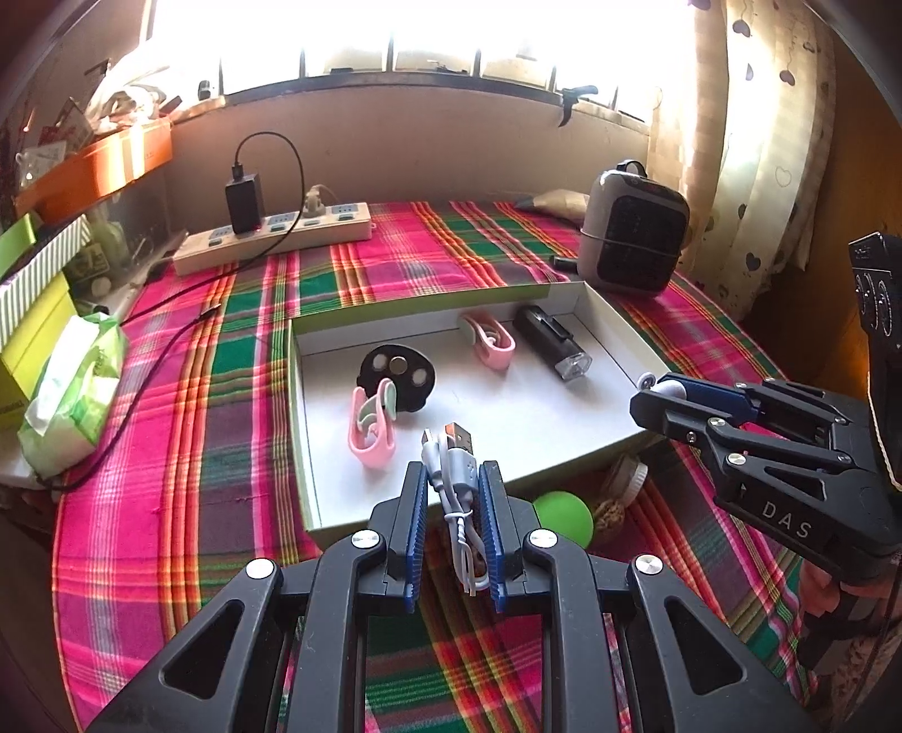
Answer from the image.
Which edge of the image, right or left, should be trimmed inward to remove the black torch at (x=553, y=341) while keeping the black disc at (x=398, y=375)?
right
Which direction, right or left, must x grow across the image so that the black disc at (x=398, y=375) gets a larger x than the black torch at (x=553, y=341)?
left
